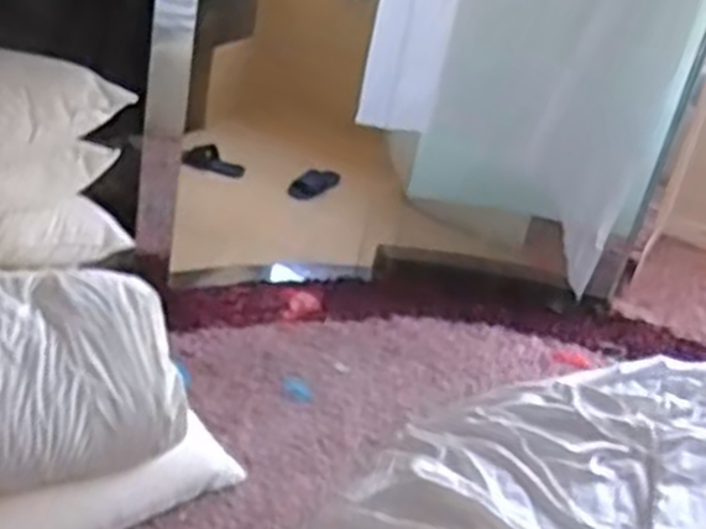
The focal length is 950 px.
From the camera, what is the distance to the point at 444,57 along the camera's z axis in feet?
7.979

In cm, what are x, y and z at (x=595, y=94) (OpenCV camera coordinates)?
(62.2, -43.7, 245.8)

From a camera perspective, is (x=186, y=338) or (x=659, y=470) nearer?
(x=659, y=470)

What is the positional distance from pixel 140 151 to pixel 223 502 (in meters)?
0.936

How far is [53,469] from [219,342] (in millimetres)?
801

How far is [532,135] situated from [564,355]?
61.0 cm

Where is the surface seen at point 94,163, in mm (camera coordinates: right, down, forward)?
(-552, -215, 2013)

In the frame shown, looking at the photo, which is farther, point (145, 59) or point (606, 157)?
point (606, 157)

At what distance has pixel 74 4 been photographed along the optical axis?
7.092 feet

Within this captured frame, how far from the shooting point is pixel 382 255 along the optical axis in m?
2.751

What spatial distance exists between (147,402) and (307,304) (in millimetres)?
929

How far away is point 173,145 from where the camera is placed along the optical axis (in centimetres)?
242.3

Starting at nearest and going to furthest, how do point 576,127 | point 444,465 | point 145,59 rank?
1. point 444,465
2. point 145,59
3. point 576,127

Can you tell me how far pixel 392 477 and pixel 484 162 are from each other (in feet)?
4.464

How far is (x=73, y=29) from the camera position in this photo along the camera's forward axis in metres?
2.203

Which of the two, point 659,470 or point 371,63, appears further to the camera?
point 371,63

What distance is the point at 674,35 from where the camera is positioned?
2.380 m

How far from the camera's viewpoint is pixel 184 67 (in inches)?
91.13

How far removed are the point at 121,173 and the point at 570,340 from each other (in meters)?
1.315

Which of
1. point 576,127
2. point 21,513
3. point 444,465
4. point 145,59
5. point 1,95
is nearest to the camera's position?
point 444,465

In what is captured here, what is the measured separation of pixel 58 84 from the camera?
6.219 ft

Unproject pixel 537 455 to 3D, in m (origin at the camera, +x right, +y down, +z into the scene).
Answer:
(0.287, 0.298, 1.481)

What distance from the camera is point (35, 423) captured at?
164.0 cm
